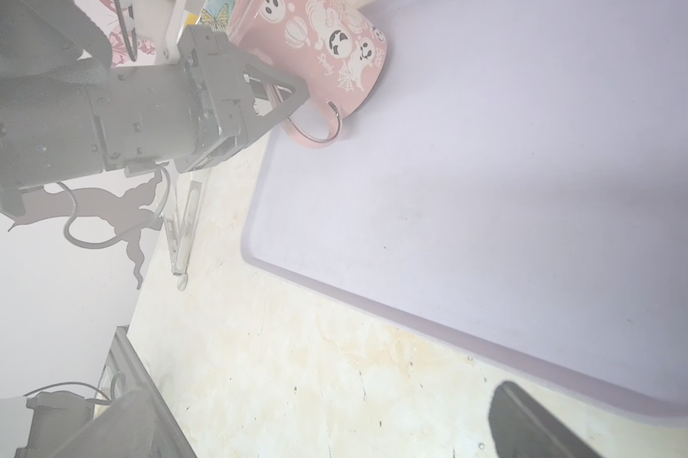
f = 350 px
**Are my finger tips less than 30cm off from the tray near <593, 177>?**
yes

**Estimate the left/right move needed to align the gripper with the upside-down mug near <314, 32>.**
0.8cm to the left

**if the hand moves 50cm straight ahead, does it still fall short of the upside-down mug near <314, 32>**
no

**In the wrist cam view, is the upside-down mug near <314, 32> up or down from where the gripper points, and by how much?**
7.9cm up

